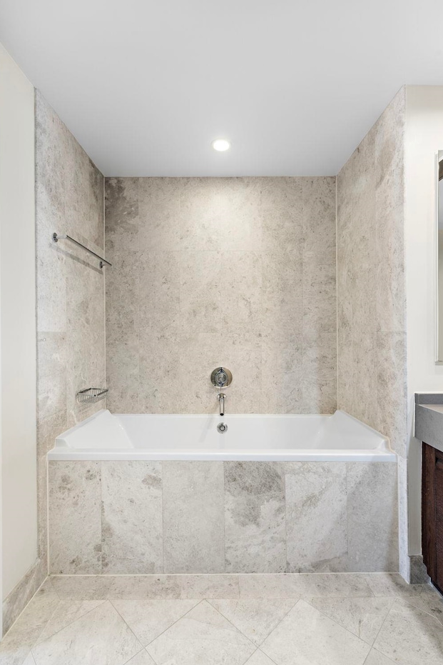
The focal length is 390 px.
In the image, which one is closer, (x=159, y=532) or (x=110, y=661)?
(x=110, y=661)

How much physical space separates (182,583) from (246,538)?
37 cm

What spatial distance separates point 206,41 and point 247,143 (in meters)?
0.88

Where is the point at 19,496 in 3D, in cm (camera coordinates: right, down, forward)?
(-90, 73, 173)

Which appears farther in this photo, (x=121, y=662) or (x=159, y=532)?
(x=159, y=532)

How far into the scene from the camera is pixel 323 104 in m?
2.01

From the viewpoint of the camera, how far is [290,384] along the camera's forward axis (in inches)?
117

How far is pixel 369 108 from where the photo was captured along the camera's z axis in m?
2.06

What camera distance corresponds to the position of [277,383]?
2969 mm

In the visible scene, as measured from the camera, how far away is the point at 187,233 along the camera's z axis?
298cm

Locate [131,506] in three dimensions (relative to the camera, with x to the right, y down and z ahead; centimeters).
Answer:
(-45, 87, 195)

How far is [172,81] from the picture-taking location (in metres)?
1.83

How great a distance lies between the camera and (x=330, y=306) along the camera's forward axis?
2.97 meters

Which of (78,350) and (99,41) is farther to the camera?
(78,350)

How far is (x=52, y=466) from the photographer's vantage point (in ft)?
6.51

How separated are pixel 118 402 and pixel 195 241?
4.47 feet

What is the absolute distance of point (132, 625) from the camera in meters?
1.61

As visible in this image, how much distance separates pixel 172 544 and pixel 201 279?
1.78 meters

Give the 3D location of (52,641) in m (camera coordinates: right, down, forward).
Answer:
(-0.67, 1.21, 1.54)

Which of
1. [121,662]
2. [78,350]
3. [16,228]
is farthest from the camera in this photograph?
[78,350]

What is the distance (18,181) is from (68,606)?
75.2 inches

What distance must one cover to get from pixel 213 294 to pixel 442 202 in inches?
63.1

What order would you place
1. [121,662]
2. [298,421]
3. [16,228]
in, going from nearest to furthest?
[121,662]
[16,228]
[298,421]
